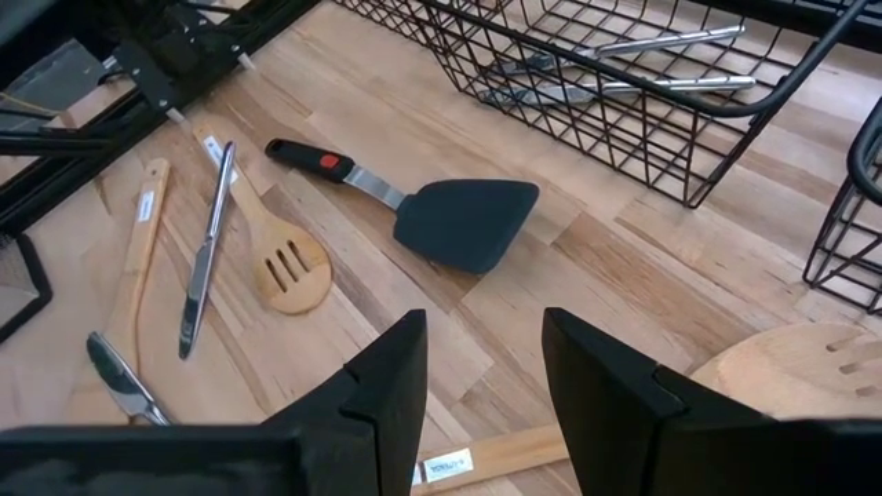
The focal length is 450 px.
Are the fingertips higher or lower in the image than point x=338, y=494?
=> Higher.
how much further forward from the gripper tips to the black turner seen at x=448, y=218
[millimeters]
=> 227mm.
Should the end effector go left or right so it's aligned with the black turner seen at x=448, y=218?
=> Left.
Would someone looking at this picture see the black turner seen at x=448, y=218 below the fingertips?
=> No.
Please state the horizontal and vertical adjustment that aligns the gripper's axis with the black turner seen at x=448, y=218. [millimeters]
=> 13mm left, then 42mm down.
